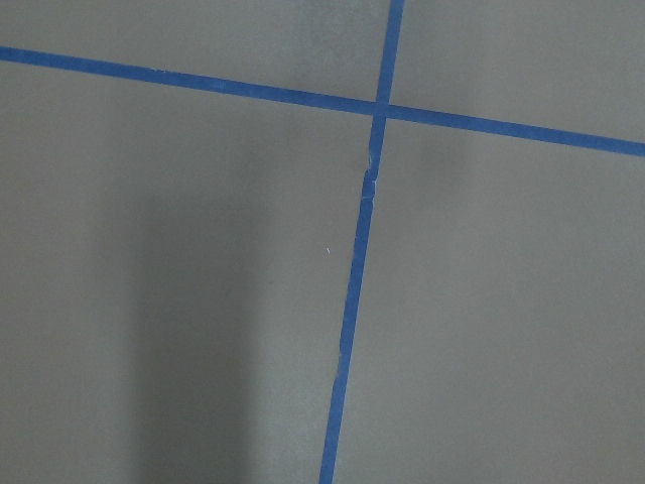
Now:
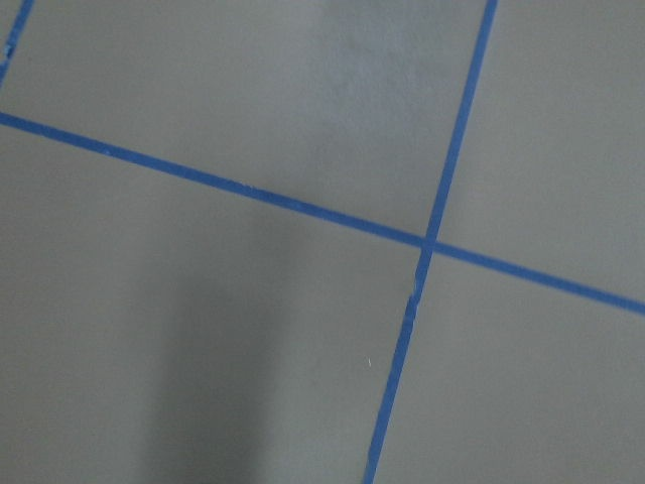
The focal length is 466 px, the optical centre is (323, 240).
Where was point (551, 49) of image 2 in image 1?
out of view
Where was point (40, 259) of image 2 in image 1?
out of view
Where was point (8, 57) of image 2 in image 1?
out of view
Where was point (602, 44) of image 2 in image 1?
out of view
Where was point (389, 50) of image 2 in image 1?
out of view
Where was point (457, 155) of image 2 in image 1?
out of view
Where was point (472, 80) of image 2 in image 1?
out of view
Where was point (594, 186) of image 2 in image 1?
out of view
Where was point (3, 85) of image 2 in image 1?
out of view
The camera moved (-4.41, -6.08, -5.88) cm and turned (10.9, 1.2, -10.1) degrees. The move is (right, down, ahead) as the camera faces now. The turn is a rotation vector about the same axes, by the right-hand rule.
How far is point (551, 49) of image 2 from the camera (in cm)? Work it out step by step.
Match in image 1: out of view, so can't triangulate
Depth by eye ≈ 44.7 cm
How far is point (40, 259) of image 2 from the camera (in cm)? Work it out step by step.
Match in image 1: out of view, so can't triangulate
Depth by eye ≈ 40.0 cm
